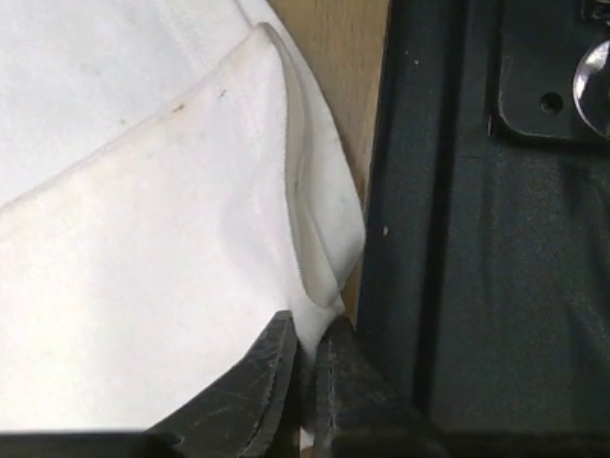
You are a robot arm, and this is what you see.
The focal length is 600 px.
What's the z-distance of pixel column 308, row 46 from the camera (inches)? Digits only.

7.0

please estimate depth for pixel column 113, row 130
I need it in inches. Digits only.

7.2

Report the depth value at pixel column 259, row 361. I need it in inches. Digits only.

4.2

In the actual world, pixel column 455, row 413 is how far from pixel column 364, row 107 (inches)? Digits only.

3.6

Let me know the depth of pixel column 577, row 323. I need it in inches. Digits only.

6.2

